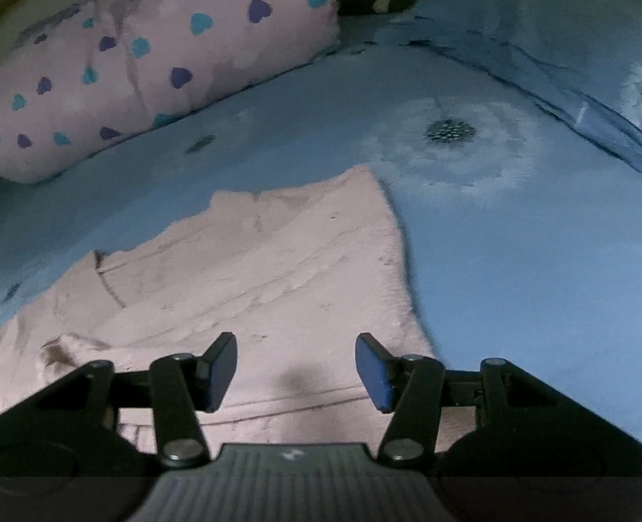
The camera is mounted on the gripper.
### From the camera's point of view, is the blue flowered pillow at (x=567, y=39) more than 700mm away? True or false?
False.

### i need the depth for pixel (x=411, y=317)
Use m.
0.202m.

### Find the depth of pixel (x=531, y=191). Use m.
0.251m.

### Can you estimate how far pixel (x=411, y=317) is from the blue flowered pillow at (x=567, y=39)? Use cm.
36.8cm.

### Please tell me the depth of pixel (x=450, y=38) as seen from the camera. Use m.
0.486m.

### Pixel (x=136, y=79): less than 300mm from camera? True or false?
False.

